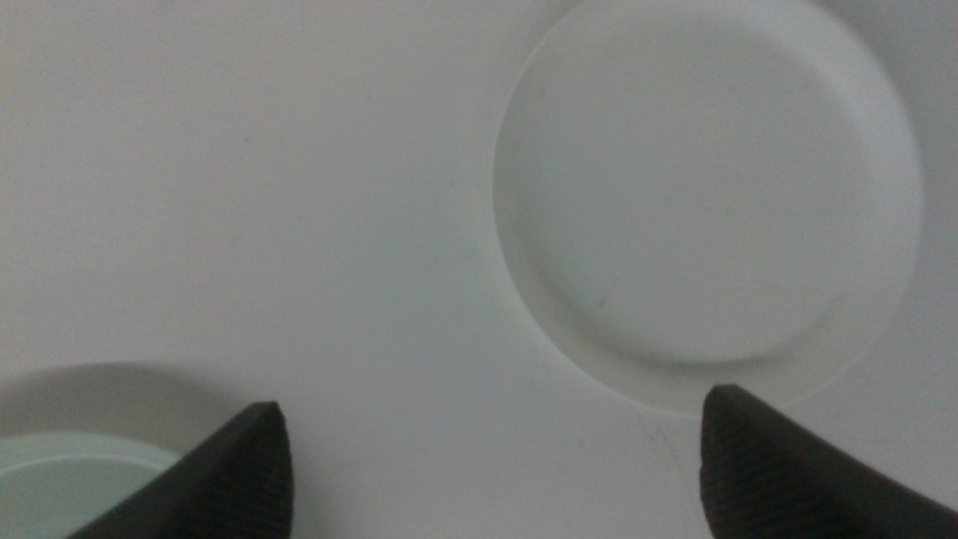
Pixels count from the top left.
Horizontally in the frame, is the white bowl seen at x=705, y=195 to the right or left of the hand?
Right
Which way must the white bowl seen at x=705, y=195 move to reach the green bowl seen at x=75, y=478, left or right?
Left
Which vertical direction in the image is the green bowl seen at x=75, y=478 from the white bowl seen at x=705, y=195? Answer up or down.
Down
